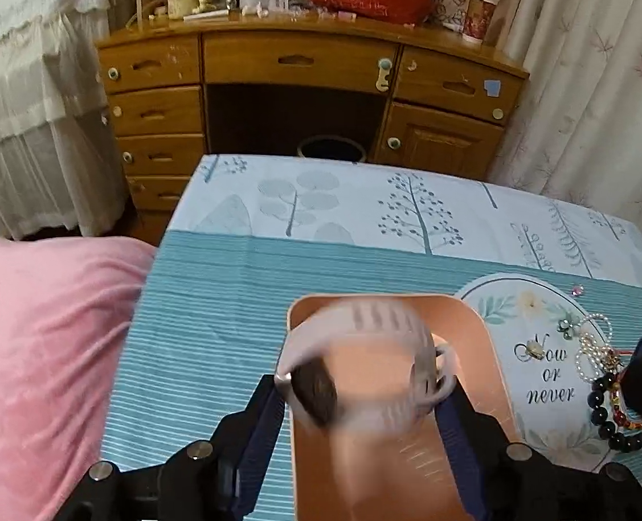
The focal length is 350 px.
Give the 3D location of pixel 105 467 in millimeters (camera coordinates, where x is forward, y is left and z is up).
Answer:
(64, 55, -49)

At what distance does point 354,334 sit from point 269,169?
312mm

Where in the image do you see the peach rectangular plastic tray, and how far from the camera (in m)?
(491,360), 0.195 m

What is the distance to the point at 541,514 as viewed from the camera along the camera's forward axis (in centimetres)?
4.5

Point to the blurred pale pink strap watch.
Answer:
[362, 365]

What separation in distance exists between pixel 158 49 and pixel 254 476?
1001 mm

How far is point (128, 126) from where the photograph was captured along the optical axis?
35.86 inches

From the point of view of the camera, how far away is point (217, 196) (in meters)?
0.344

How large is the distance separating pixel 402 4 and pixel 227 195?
0.843 metres

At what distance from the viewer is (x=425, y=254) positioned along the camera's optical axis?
311 mm

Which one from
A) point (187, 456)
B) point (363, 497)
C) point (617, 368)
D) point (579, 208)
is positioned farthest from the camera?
point (579, 208)

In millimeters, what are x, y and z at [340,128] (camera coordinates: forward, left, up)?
(1254, -66, 495)

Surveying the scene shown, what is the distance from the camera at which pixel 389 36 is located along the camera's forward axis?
0.709 metres

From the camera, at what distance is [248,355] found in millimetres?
234

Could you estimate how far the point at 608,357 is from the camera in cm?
24.3

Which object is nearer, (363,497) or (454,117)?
(363,497)

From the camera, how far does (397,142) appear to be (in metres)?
0.923

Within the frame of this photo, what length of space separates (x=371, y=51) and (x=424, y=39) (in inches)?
5.65

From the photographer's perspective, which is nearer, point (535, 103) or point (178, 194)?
point (535, 103)
